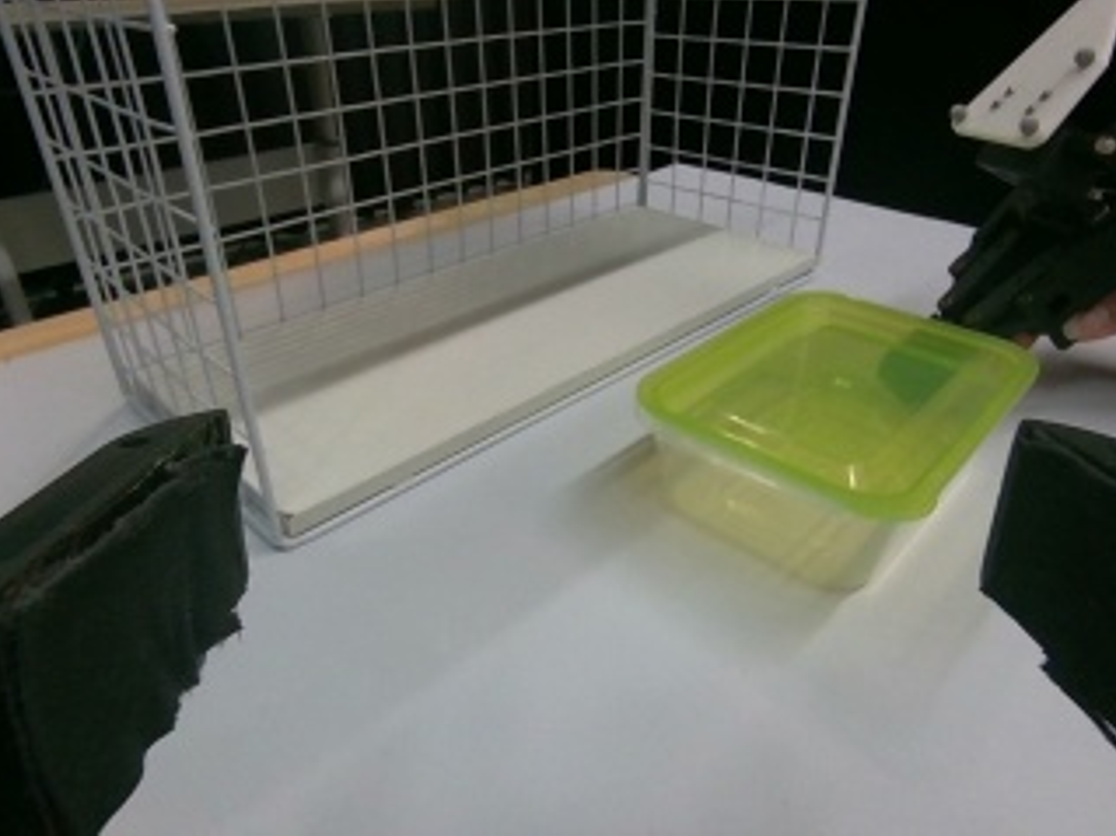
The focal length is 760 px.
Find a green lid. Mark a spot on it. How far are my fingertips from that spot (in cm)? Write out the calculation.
Where the fingertips would meet: pixel (607, 467), depth ≈ 11.4 cm
Green lid: pixel (844, 393), depth ≈ 33.9 cm
Ahead = object depth − fingertip depth = 33.9 − 11.4 = 22.5 cm
Right of the fingertips ≈ 12.5 cm
Down from the fingertips ≈ -1.8 cm
Total distance = √(ahead² + right² + down²) = √(22.5² + 12.5² + (-1.8)²) = 25.8 cm
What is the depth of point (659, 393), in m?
0.289
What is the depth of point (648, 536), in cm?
29.3
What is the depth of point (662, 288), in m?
0.462
